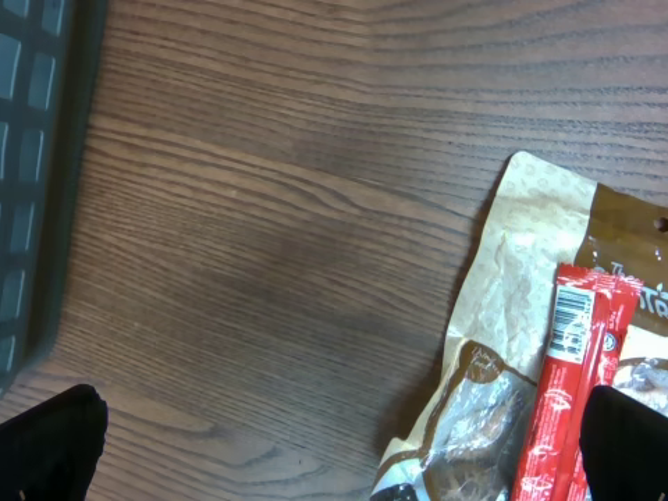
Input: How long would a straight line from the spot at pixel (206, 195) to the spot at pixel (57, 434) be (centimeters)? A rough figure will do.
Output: It's about 20 cm.
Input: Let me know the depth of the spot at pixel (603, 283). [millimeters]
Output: Somewhere near 200 mm.
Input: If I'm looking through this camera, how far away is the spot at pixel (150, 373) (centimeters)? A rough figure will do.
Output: That's 28 cm.
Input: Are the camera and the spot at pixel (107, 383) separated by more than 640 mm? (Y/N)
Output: N
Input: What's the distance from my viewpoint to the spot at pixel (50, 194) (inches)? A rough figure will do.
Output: Looks like 10 in.
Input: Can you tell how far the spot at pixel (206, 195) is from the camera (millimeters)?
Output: The spot at pixel (206, 195) sits about 266 mm away.
